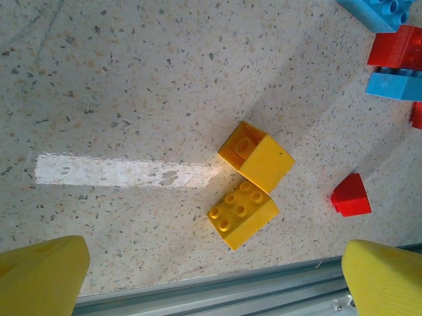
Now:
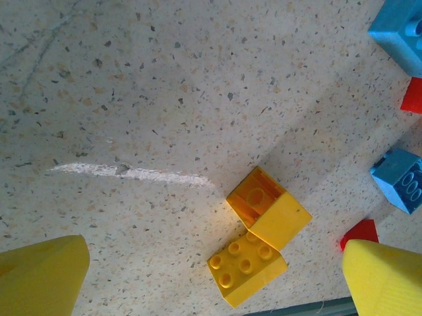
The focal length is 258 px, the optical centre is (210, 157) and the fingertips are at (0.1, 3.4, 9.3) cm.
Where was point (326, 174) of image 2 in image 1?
[308, 129]
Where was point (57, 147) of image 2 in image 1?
[68, 105]
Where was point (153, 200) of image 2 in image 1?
[153, 154]
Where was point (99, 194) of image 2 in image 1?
[106, 148]
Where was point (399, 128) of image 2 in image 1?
[371, 83]
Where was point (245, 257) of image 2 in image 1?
[240, 204]
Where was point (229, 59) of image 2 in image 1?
[206, 22]
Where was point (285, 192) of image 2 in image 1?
[266, 135]
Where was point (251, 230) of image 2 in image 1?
[240, 171]
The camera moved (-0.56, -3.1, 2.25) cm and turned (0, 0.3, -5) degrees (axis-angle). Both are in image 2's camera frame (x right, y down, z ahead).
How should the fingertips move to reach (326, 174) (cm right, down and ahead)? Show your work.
Same point in image 1: (308, 129)
Lens distortion: small
With the camera's turn undone = (308, 129) rotated by (0, -0.3, 5) degrees = (309, 138)
Shift in y = 138 - 174 = -36 px
Pixels from centre = 138 - 157 = -19 px
Depth = (focal length * move down - pixels from centre * move ahead) / shift = (258 * (-3.1) - (-19) * 2.25) / (-36) = (-799.8 - (-42.75)) / (-36) = -757.05 / (-36) = 21.0 cm
Right of the camera = (x - centre x) * depth / focal length = (326 - 210) * 21.0 / 258 = 9.4 cm
Down from the camera = (y - centre y) * depth / focal length = (174 - 157) * 21.0 / 258 = 1.4 cm
Offset = (right, down, depth) - fingertips = (9.4, 1.4, 21.0) - (0.1, 3.4, 9.3) = (9.3, -2.0, 11.7) cm
Would the fingertips close on that exact spot? no
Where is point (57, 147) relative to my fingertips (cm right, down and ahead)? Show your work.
Same point in image 1: (68, 105)
Lens distortion: small
With the camera's turn undone = (68, 105) rotated by (0, -0.3, 5) degrees = (71, 93)
Shift in y = 93 - 147 = -54 px
Pixels from centre = 93 - 157 = -64 px
Depth = (focal length * move down - pixels from centre * move ahead) / shift = (258 * (-3.1) - (-64) * 2.25) / (-54) = (-799.8 - (-144)) / (-54) = -655.8 / (-54) = 12.1 cm
Right of the camera = (x - centre x) * depth / focal length = (57 - 210) * 12.1 / 258 = -7.2 cm
Down from the camera = (y - centre y) * depth / focal length = (147 - 157) * 12.1 / 258 = -0.5 cm
Offset = (right, down, depth) - fingertips = (-7.2, -0.5, 12.1) - (0.1, 3.4, 9.3) = (-7.3, -3.9, 2.8) cm
Would the fingertips close on that exact spot? no
